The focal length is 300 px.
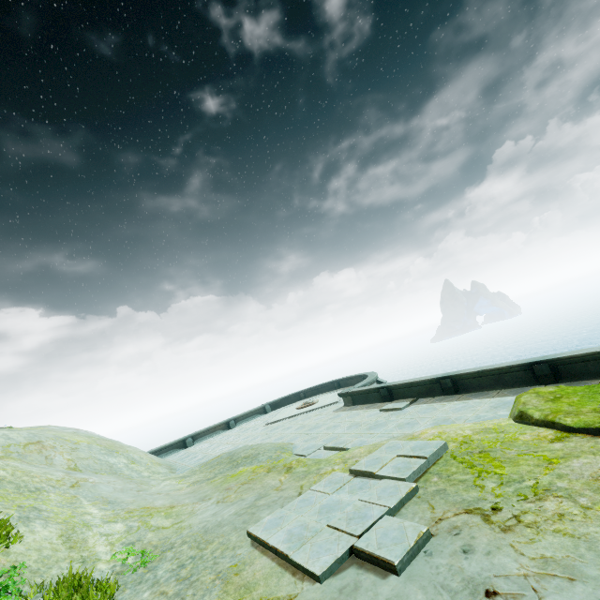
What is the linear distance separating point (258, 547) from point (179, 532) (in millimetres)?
2902

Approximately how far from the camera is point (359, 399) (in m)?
18.0

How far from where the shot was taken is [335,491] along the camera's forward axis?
6246 mm

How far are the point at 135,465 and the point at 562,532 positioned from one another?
58.9ft

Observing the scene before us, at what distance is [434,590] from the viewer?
338 cm

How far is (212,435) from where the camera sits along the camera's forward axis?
2506 cm

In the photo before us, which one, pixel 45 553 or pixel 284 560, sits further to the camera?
pixel 45 553

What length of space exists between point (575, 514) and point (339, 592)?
3099mm

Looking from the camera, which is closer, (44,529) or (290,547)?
(290,547)

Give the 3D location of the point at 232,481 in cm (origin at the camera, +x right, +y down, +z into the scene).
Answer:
(-219, 586, 969)

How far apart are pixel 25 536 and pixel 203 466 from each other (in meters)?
8.38

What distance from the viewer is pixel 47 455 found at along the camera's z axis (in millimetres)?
13336

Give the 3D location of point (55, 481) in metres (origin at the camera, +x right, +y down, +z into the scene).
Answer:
(-7.43, 5.52, 9.12)

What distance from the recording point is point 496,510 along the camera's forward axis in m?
4.28

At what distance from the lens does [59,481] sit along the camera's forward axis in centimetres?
920

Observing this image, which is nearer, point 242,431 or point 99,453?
point 99,453

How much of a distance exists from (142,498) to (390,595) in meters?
8.88

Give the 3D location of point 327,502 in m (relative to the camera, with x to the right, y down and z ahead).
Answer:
(0.54, 3.96, 5.86)

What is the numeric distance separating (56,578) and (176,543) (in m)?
2.07

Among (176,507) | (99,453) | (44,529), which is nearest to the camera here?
(44,529)

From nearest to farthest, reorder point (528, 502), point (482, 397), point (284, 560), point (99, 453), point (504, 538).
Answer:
point (504, 538) < point (528, 502) < point (284, 560) < point (482, 397) < point (99, 453)

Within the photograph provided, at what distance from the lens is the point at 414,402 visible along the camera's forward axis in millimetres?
14188

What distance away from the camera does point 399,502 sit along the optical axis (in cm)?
510
